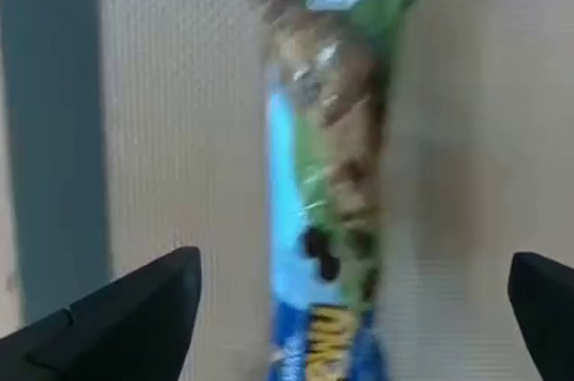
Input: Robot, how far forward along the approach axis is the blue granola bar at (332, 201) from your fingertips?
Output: 2.3 cm.
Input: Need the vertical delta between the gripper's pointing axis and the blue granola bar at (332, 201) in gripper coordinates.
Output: 0.9 cm up.
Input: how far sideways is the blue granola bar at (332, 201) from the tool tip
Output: 0.7 cm to the left.
